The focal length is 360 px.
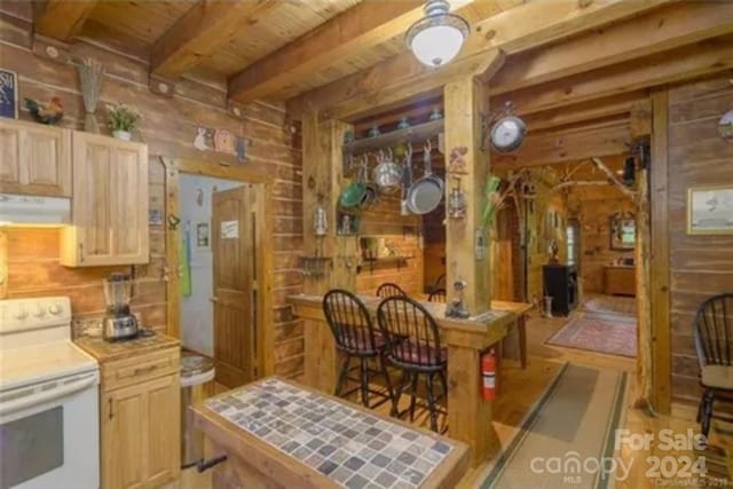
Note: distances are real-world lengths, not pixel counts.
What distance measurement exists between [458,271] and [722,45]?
2326 mm

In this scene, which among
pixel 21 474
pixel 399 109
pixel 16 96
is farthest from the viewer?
pixel 399 109

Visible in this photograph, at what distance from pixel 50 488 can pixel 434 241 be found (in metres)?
5.78

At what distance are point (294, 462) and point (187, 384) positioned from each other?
77.8 inches

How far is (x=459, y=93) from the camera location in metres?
2.42

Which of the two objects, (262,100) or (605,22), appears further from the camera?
(262,100)

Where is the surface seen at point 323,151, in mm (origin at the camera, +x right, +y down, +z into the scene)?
(-389, -839, 3297)

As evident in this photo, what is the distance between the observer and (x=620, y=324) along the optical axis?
20.1 ft

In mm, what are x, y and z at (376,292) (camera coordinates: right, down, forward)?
(136, 674, 5105)

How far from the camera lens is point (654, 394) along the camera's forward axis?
9.96ft

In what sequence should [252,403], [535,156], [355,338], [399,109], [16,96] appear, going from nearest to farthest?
[252,403] → [16,96] → [355,338] → [399,109] → [535,156]

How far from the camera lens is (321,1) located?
6.81ft

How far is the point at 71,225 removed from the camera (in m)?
2.07

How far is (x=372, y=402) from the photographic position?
326 cm

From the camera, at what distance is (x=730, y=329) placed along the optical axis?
109 inches

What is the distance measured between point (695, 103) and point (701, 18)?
3.76 ft

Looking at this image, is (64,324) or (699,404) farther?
(699,404)

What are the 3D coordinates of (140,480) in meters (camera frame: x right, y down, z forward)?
(-1.24, 1.30, 2.00)

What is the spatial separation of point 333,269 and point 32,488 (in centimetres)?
221

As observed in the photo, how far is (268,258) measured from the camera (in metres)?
3.32

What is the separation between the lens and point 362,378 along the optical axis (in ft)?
9.21

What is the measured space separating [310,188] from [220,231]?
4.04ft

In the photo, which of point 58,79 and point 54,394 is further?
point 58,79
